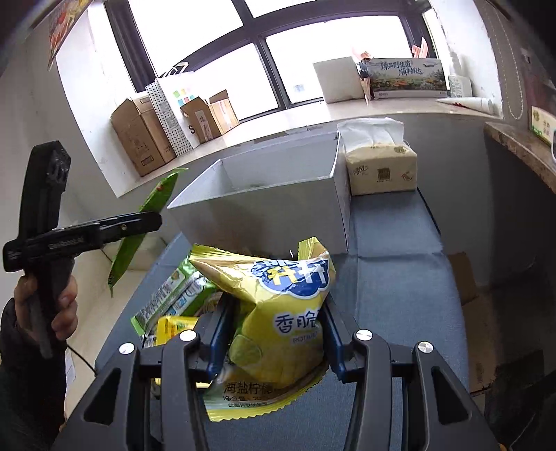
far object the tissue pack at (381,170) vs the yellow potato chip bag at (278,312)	The tissue pack
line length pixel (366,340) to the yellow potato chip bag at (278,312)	36 mm
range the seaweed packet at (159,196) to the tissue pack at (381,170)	347 mm
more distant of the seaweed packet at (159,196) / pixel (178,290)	Pixel (178,290)
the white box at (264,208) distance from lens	275 mm
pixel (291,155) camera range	416 mm
